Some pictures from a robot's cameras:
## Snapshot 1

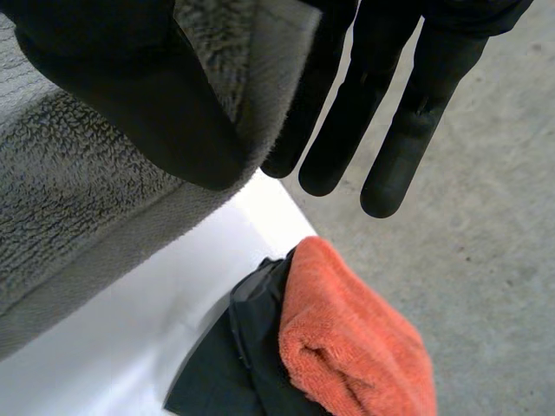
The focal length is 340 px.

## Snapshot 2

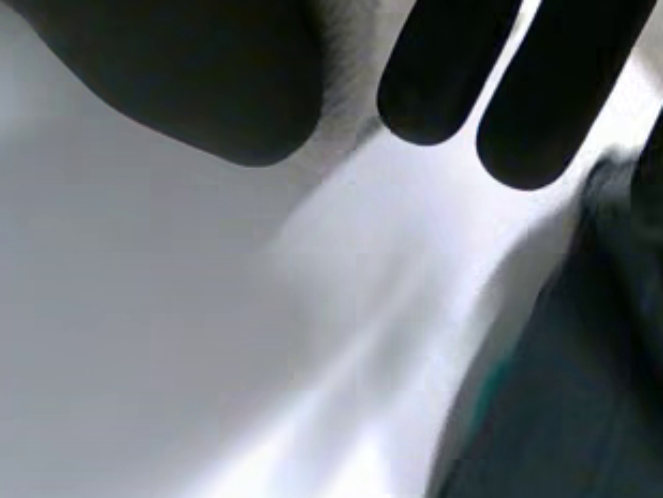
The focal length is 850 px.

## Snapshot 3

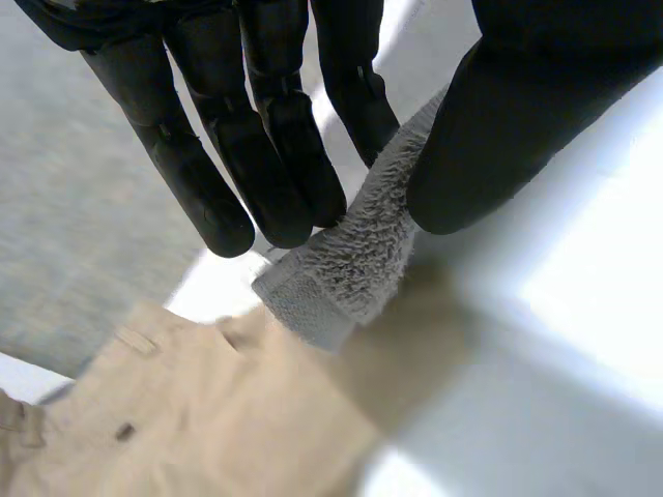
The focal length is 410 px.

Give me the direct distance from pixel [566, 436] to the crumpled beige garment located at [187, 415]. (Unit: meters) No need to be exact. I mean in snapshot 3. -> Approximately 0.23 metres.
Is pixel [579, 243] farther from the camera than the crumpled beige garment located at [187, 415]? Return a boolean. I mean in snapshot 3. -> false
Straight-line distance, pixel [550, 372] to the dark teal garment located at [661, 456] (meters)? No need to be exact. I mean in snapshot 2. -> My estimate is 0.04 metres.
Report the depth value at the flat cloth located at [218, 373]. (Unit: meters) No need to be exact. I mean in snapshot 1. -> Roughly 0.28 metres.
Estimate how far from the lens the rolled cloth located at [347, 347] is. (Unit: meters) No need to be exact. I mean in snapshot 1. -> It's about 0.22 metres away.
